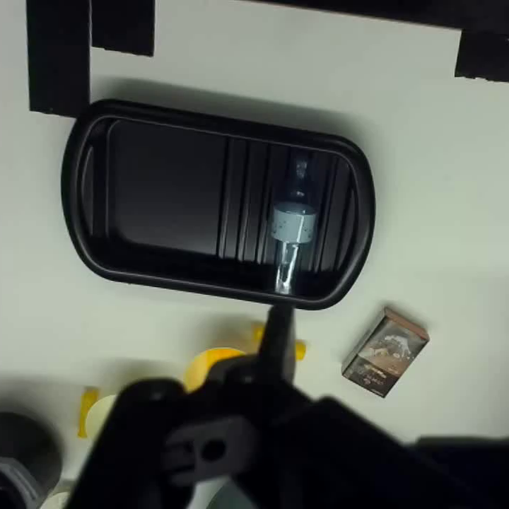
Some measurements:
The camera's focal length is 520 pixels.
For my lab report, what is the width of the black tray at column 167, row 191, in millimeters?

150

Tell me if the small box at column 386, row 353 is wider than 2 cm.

Yep.

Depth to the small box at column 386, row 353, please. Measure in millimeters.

476

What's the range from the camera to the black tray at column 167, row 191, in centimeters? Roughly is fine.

45

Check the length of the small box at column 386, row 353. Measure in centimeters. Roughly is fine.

8

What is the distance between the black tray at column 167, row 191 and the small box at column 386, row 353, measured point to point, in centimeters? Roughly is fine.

24

